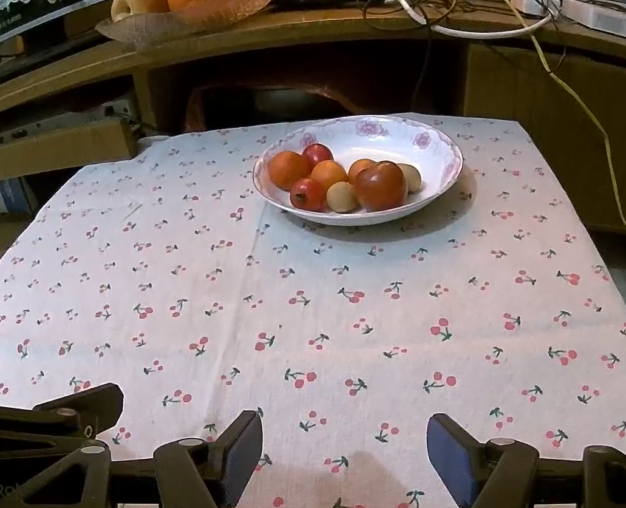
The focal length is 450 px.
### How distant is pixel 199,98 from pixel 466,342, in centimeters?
48.5 centimeters

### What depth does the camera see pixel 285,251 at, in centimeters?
35.0 centimeters

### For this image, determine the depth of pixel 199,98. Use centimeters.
57.7 centimeters

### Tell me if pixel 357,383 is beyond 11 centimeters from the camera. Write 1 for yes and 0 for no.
1

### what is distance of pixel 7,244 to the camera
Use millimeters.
698 millimeters

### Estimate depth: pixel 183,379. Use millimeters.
265 millimeters

